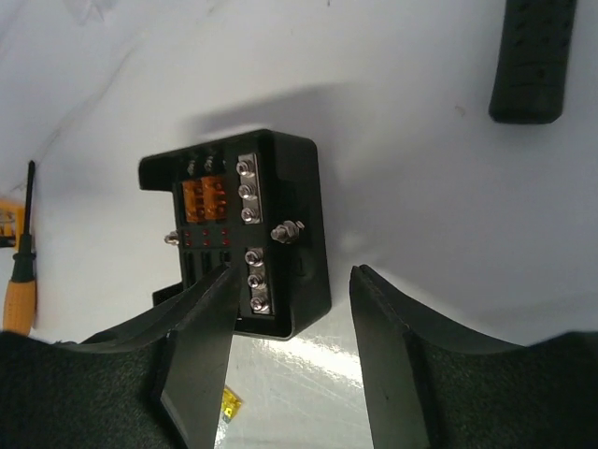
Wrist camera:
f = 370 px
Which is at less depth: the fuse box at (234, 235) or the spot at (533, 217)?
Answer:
The fuse box at (234, 235) and the spot at (533, 217) differ in depth, and the closer of them is the spot at (533, 217).
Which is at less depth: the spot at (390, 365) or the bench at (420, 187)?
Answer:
The spot at (390, 365) and the bench at (420, 187) differ in depth, and the closer of them is the spot at (390, 365).
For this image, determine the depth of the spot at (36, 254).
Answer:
The estimated depth of the spot at (36, 254) from the camera is 330 mm.
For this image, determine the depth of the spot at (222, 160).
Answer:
Seen from the camera, the spot at (222, 160) lies at a depth of 163 mm.
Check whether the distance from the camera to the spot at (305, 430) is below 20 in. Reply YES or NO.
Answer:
YES
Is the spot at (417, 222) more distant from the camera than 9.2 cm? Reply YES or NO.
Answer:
YES
